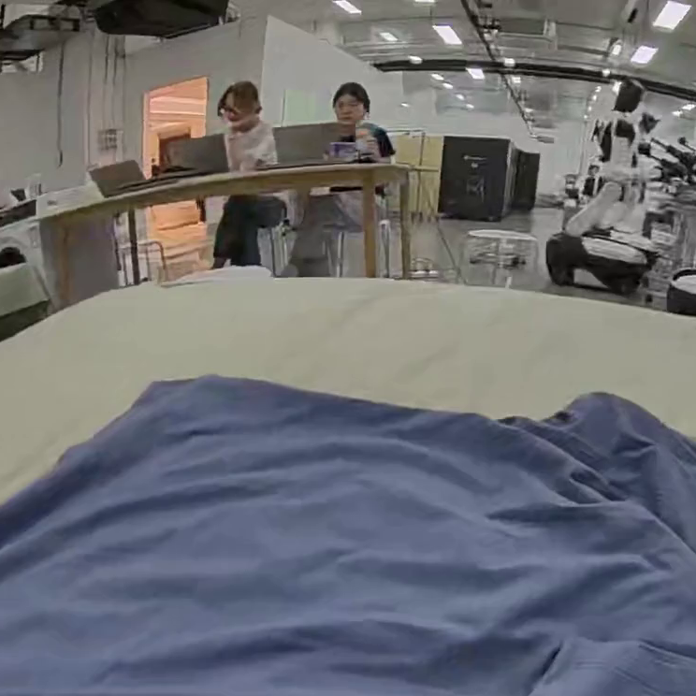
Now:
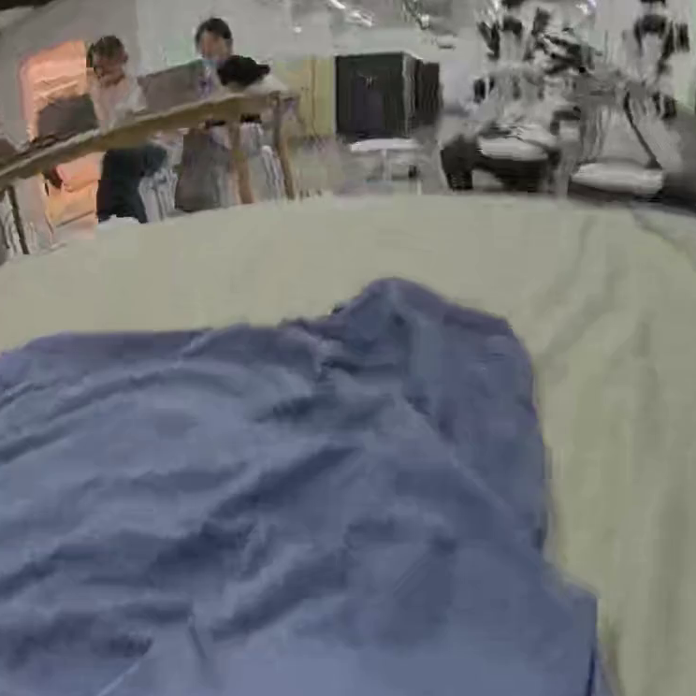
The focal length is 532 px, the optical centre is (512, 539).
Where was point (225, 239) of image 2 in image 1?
[396, 315]
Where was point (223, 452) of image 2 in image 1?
[485, 550]
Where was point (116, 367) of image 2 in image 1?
[314, 428]
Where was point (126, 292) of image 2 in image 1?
[294, 347]
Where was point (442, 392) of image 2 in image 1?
[691, 521]
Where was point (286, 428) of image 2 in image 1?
[541, 534]
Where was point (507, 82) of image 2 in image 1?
[615, 185]
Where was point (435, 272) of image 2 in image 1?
[619, 386]
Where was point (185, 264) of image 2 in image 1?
[352, 330]
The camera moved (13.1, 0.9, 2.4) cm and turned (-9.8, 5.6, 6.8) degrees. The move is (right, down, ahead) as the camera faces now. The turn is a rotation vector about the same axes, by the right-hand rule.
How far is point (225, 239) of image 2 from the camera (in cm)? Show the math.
In image 1: (396, 315)
Lens distortion: too large to triangulate
Estimated depth ≈ 69.2 cm
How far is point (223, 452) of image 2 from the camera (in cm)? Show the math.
In image 1: (485, 550)
Lens distortion: too large to triangulate
Estimated depth ≈ 30.3 cm
